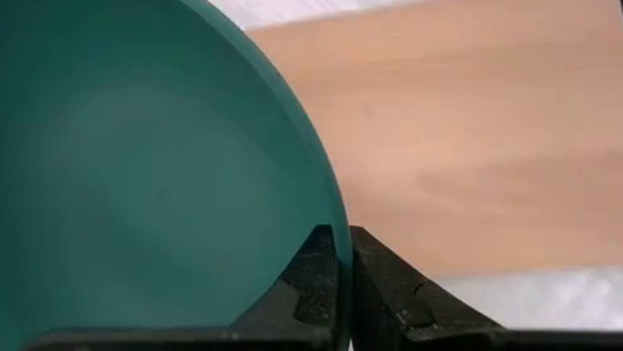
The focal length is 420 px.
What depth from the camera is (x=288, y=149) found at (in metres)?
0.116

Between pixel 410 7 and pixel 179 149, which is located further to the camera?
pixel 410 7

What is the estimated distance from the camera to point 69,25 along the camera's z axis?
0.371ft

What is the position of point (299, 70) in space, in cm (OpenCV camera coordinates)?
(-0.9, -8.1, 32.1)

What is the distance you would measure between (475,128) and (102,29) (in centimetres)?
24.0

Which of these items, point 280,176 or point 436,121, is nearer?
point 280,176

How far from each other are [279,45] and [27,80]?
0.742ft

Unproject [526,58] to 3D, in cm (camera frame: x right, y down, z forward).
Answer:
(14.5, -7.9, 28.3)

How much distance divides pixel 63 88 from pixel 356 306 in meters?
0.108

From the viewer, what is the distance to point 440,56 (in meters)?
0.298

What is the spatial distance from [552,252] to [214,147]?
0.232m

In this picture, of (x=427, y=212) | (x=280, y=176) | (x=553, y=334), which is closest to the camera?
(x=553, y=334)

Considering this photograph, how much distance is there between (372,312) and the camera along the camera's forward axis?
2.94 inches

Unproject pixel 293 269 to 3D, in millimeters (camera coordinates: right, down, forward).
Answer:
(-3, 18, 79)

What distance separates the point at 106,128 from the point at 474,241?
23.1 cm

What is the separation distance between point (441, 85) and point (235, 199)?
213 millimetres

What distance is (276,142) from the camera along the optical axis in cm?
11.7

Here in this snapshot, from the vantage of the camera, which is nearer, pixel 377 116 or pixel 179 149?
pixel 179 149

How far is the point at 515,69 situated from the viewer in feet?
0.931

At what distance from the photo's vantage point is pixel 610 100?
26.6 cm

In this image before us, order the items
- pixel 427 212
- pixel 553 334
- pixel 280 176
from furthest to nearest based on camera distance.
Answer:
1. pixel 427 212
2. pixel 280 176
3. pixel 553 334

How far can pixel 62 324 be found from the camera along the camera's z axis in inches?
5.57

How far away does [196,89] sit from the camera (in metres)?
0.120
